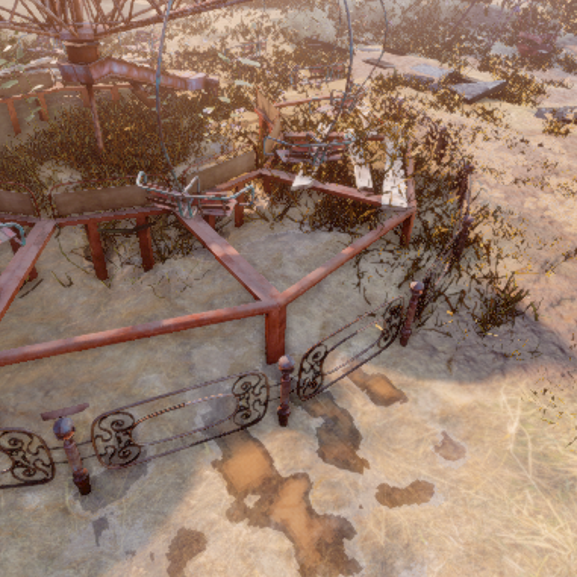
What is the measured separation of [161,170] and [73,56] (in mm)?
2383

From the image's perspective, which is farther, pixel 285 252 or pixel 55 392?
pixel 285 252

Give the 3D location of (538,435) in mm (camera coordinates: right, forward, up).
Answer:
(2592, 5178, -1506)

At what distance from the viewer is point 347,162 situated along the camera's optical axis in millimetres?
9638

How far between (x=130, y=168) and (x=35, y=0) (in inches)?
202

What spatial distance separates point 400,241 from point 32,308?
5.63 meters

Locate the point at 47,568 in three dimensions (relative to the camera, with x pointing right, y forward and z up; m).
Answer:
(-1.97, 4.09, -2.27)

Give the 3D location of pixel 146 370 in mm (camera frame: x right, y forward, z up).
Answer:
(-1690, 5796, -949)

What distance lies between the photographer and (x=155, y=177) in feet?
30.0

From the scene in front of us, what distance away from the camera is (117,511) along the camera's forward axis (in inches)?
177

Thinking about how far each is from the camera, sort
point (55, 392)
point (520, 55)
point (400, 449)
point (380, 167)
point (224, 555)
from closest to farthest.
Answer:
1. point (224, 555)
2. point (400, 449)
3. point (55, 392)
4. point (380, 167)
5. point (520, 55)

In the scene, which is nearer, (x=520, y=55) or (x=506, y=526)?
(x=506, y=526)

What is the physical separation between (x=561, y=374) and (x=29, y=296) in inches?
285

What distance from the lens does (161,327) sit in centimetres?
506

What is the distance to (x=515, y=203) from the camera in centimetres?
903

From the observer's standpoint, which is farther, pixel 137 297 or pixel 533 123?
pixel 533 123

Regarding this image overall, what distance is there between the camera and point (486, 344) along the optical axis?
620 cm

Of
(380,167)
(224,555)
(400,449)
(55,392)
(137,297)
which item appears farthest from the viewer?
(380,167)

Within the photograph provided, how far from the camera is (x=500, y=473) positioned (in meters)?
4.87

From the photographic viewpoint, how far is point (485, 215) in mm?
8480

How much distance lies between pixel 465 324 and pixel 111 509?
15.3 ft

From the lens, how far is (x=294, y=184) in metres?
7.66

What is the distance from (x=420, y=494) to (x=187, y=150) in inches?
308
